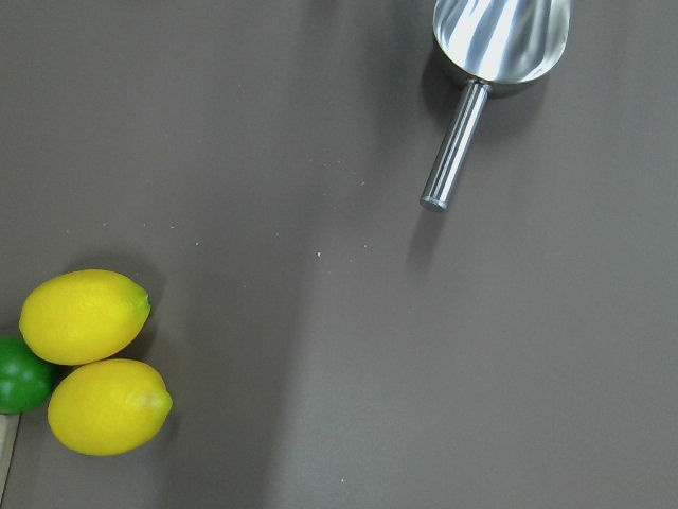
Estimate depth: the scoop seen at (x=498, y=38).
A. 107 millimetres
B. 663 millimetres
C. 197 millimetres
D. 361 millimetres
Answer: D
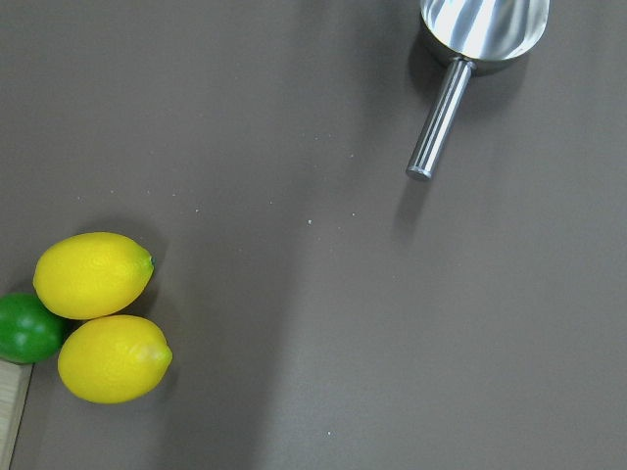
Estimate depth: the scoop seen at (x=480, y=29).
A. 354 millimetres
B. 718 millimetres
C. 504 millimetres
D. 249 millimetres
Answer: A
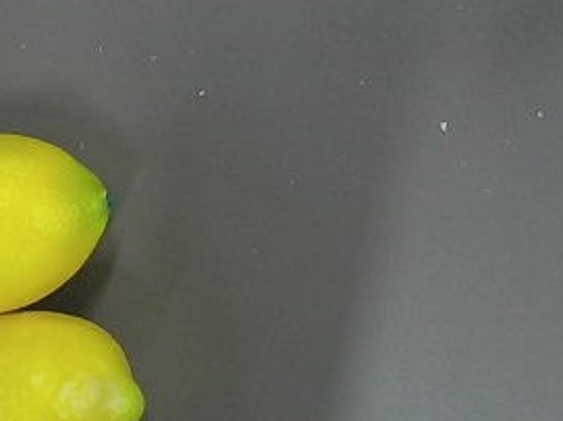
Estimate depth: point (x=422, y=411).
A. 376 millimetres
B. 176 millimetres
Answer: A
